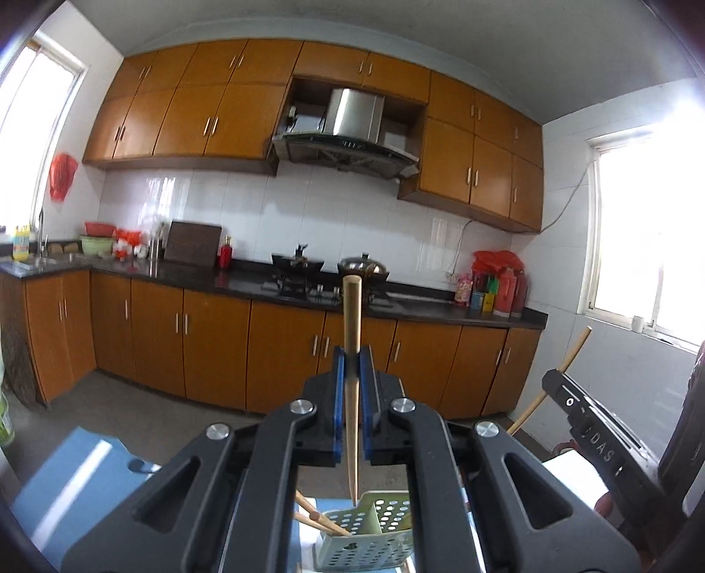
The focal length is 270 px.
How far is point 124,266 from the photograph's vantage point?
124.8cm

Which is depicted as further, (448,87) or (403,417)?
(448,87)

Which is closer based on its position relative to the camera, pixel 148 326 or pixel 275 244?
pixel 148 326

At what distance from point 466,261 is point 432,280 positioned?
0.35m

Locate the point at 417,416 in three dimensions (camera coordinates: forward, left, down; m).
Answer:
(0.072, -0.019, 0.038)

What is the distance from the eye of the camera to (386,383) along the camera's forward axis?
0.09 m

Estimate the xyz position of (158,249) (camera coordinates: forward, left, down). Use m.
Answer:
(1.605, 1.417, -0.283)

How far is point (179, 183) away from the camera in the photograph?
5.414 ft

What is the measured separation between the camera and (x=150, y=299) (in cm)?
119.4

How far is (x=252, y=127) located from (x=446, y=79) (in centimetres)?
139.9

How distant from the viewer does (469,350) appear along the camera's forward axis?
60.08 inches

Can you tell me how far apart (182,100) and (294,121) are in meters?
0.86

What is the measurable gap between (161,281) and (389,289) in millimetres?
1526

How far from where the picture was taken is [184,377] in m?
1.29

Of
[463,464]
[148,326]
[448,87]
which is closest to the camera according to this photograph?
[463,464]

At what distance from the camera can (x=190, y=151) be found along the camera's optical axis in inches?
50.92

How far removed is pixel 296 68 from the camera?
129.9 cm
